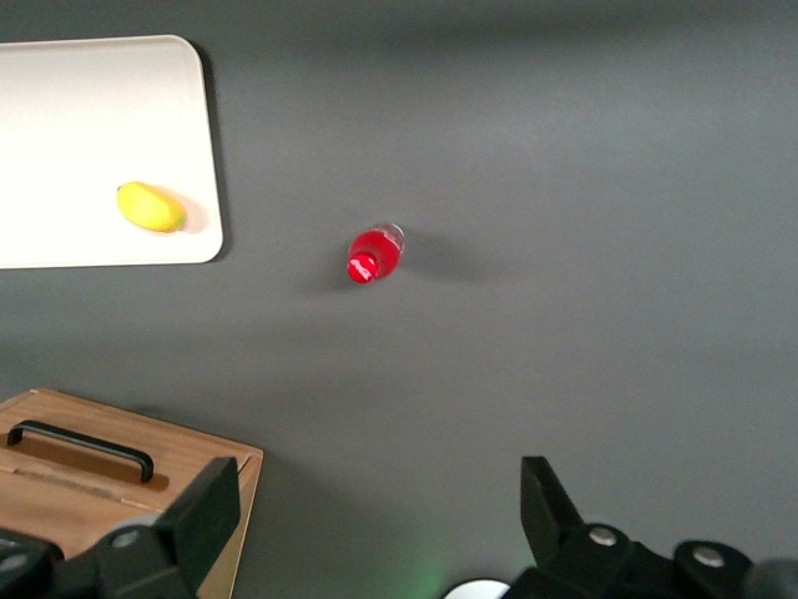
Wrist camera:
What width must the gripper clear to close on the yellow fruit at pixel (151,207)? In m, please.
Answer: 0.054 m
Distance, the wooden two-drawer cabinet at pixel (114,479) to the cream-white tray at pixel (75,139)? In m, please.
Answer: 0.417 m
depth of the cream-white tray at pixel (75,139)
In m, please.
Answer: 0.593 m
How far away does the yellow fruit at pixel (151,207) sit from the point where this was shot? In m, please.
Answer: 0.563 m
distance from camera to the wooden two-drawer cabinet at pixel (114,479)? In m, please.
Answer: 0.547 m
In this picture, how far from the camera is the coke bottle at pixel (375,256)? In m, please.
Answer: 0.440 m
